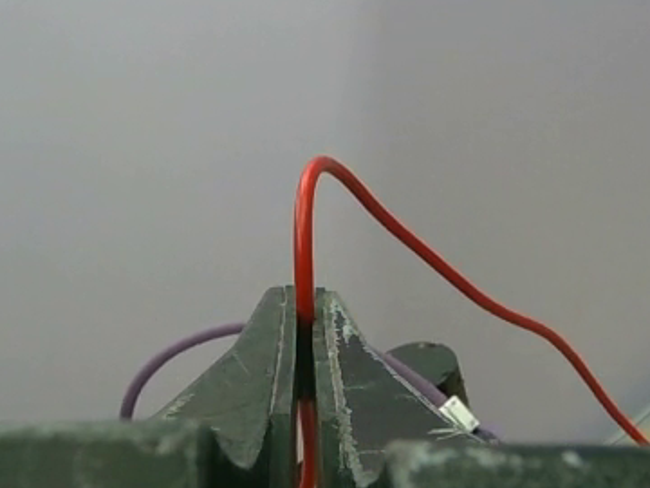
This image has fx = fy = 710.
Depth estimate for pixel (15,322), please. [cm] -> about 70.7 centimeters
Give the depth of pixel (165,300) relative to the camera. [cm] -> about 74.5 centimeters
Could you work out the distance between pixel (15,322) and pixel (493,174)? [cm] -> about 54.2 centimeters
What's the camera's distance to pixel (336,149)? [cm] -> about 76.2 centimeters
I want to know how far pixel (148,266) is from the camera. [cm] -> about 73.3 centimeters
